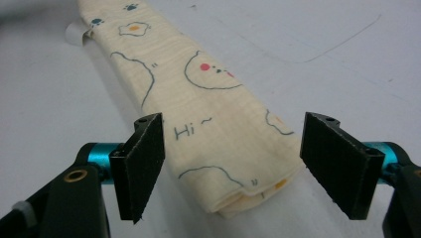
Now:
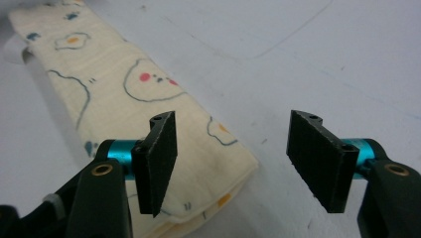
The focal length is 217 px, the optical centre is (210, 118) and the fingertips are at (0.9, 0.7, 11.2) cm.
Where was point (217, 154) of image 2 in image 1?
[276, 141]
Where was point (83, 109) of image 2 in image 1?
[149, 89]
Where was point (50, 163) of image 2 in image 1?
[109, 135]
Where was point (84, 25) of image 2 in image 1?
[143, 16]
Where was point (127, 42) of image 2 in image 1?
[183, 35]
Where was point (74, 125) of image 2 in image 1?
[140, 102]
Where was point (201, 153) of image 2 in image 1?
[260, 139]
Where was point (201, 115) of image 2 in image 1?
[259, 106]
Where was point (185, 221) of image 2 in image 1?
[251, 195]
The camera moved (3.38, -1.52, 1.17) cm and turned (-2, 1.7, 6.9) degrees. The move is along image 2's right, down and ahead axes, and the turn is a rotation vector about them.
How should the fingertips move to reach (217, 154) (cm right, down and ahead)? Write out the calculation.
In image 1: (276, 141)
Lens distortion: small
With the camera's turn undone = (276, 141) rotated by (2, -1.7, -6.9) degrees = (271, 126)
Disparity in x = 271 − 217 = 54 px
Pixels from centre = 271 − 210 = 61 px
Depth = (focal length × move right − pixels from centre × move ahead) / disparity = (217 × 3.38 − 61 × 1.17) / 54 = (733.46 − 71.37) / 54 = 662.09 / 54 = 12.3 cm
Right of the camera = (x − centre x) × depth / focal length = (217 − 210) × 12.3 / 217 = 0.4 cm
Down from the camera = (y − centre y) × depth / focal length = (154 − 118) × 12.3 / 217 = 2.0 cm
Offset = (right, down, depth) − fingertips = (0.4, 2.0, 12.3) − (0.9, 0.7, 11.2) = (-0.5, 1.3, 1.1) cm
If I closed now, would that point be between the fingertips? maybe
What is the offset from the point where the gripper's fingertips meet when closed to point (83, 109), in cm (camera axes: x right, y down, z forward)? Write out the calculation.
In image 1: (149, 89)
Lens distortion: small
With the camera's turn undone = (149, 89) rotated by (2, -1.7, -6.9) degrees = (138, 89)
Disparity in x = 138 − 83 = 55 px
Pixels from centre = 138 − 210 = -72 px
Depth = (focal length × move right − pixels from centre × move ahead) / disparity = (217 × 3.38 − (-72) × 1.17) / 55 = (733.46 − (-84.24)) / 55 = 817.7 / 55 = 14.9 cm
Right of the camera = (x − centre x) × depth / focal length = (83 − 210) × 14.9 / 217 = -8.7 cm
Down from the camera = (y − centre y) × depth / focal length = (109 − 118) × 14.9 / 217 = -0.6 cm
Offset = (right, down, depth) − fingertips = (-8.7, -0.6, 14.9) − (0.9, 0.7, 11.2) = (-9.6, -1.3, 3.7) cm
If I closed now, would that point be between the fingertips? no
